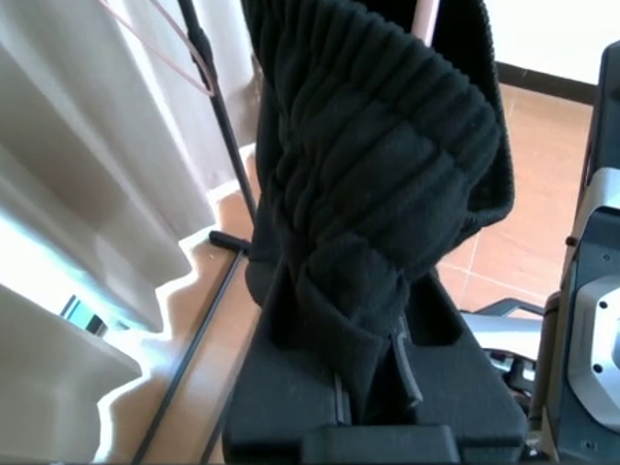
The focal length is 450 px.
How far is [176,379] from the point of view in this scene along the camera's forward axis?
1.217 metres

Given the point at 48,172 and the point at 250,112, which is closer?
the point at 48,172

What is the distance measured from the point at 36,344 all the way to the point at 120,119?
0.472 metres

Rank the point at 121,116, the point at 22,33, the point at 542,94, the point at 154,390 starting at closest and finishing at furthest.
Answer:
the point at 22,33
the point at 121,116
the point at 154,390
the point at 542,94

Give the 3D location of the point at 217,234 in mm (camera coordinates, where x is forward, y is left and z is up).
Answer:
(1394, 287, -7)

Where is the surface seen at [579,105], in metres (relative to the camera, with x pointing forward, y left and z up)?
(1.634, -0.999, 0.472)

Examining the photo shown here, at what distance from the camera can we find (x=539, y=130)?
159.8 centimetres

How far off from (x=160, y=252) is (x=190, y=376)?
355 millimetres

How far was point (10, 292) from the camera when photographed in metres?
0.761

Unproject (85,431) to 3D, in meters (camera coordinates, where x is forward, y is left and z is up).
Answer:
(1.099, 0.555, -0.493)

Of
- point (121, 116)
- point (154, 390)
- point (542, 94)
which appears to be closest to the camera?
point (121, 116)

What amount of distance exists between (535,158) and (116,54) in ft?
4.461

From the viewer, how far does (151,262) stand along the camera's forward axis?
45.16 inches

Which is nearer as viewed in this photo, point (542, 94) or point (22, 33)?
point (22, 33)

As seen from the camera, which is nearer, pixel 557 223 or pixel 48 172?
pixel 48 172

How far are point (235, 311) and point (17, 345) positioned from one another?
577 millimetres

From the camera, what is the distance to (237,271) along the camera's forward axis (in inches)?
53.54

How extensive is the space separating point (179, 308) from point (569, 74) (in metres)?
1.562

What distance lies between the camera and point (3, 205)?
0.672 metres

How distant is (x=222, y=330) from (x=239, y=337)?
5.9 centimetres

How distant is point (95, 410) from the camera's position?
1.138 meters

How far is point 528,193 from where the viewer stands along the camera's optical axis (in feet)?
4.846

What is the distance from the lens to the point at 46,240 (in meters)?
0.762
